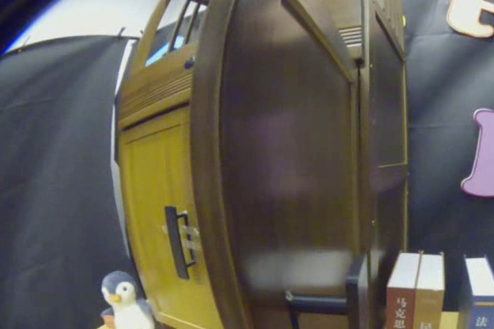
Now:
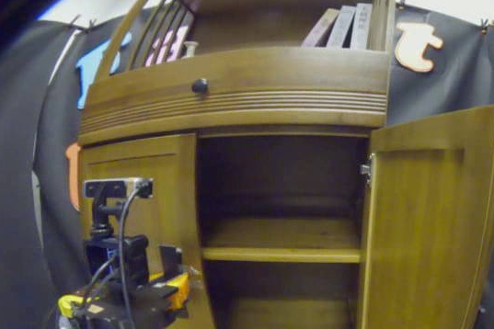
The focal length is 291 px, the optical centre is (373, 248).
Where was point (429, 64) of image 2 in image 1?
[489, 29]
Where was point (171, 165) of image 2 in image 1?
[177, 136]
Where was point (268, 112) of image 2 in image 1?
hidden
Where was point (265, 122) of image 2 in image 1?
hidden
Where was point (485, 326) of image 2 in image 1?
out of view
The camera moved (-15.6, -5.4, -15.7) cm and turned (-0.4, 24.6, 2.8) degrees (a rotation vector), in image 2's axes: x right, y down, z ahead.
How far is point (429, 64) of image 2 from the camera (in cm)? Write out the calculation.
Same point in image 1: (489, 29)
Lens distortion: too large to triangulate
Depth ≈ 89.2 cm
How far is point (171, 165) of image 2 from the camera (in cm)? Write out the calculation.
Same point in image 1: (177, 136)
Lens distortion: too large to triangulate
Depth ≈ 36.2 cm
